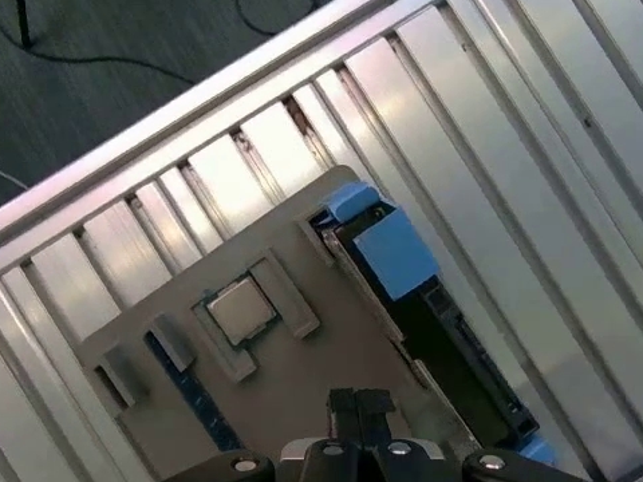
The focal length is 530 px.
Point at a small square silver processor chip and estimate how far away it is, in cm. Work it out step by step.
Position in the image: (240, 309)
Endpoints: (225, 288), (256, 332)
Span in the image = √((256 − 225)² + (332 − 288)²) = 54 px
Physical span ≈ 3.3 cm
Depth = focal length × physical span ÷ span in the image = 530 × 3.3 ÷ 54 = 32.4 cm
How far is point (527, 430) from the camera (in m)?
0.189
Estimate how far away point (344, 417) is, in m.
0.141
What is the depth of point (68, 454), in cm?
33.9
